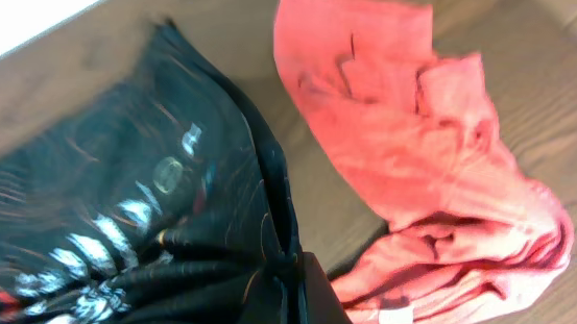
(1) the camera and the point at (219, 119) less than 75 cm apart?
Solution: yes
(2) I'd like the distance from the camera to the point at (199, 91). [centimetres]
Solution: 42.9 cm
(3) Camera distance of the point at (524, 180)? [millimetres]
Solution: 347 mm
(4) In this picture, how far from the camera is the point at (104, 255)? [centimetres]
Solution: 38.0 cm
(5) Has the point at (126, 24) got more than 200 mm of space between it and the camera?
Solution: yes
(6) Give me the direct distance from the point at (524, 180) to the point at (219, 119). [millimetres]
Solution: 343 mm
